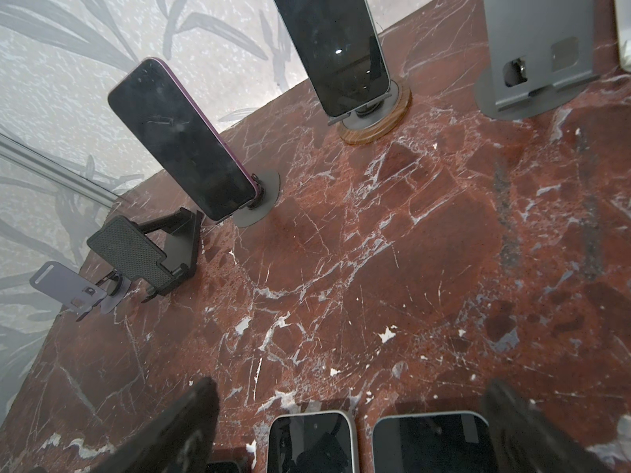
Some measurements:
1. If someone wants the gripper to touch the purple-edged phone @ (x=150, y=101), which way, right or left, should they move it in the camera's view?
Left
2. Reading the camera's view from left to right, is the gripper reached after the purple-edged phone @ (x=150, y=101)?
Yes
